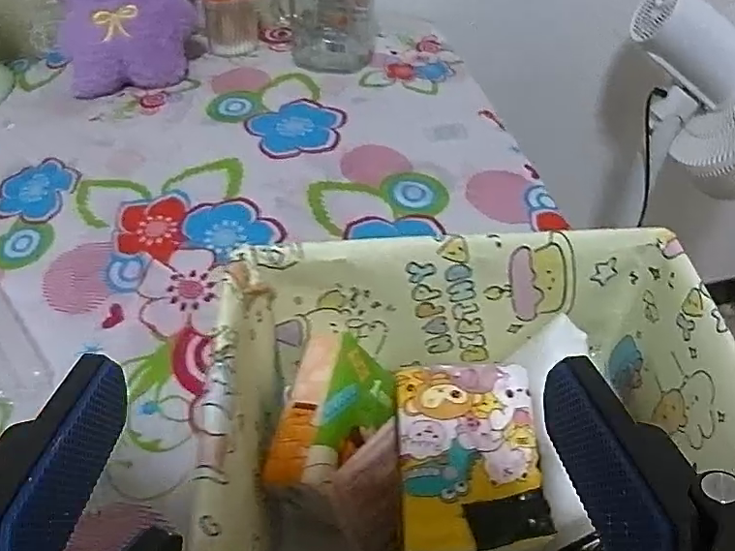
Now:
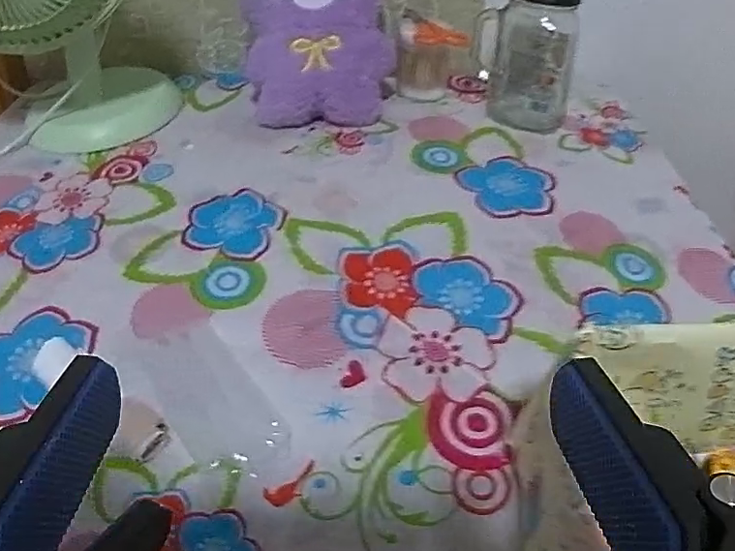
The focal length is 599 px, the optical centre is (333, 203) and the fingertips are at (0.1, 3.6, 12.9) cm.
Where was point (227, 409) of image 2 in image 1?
[2, 355]
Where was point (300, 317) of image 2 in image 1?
[76, 268]
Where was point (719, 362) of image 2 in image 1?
[413, 278]
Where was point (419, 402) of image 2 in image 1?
[168, 337]
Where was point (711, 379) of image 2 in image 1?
[411, 296]
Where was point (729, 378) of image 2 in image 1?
[435, 295]
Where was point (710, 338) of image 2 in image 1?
[392, 253]
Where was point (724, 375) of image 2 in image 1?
[426, 292]
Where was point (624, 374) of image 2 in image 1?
[303, 294]
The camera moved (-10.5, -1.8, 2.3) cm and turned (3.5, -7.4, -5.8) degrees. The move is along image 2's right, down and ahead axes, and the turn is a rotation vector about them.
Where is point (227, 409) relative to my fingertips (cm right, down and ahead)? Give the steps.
Same point in image 1: (2, 355)
Lens distortion: too large to triangulate
Depth by eye ~ 30.1 cm
Right of the camera ~ -5.6 cm
Down from the camera ~ 10.9 cm
Offset = (right, down, depth) - fingertips = (-5.6, 10.9, 30.1) - (0.1, 3.6, 12.9) = (-5.7, 7.3, 17.2) cm
Is that point where the fingertips would close? no
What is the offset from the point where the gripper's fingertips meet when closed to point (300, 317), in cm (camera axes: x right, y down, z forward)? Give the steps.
Same point in image 1: (76, 268)
Lens distortion: too large to triangulate
Depth by eye ~ 35.9 cm
Right of the camera = (x - centre x) * depth / focal length = (300 - 333) * 35.9 / 599 = -2.0 cm
Down from the camera = (y - centre y) * depth / focal length = (317 - 203) * 35.9 / 599 = 6.8 cm
Offset = (right, down, depth) - fingertips = (-2.0, 6.8, 35.9) - (0.1, 3.6, 12.9) = (-2.1, 3.2, 23.0) cm
Is that point where the fingertips would close? no
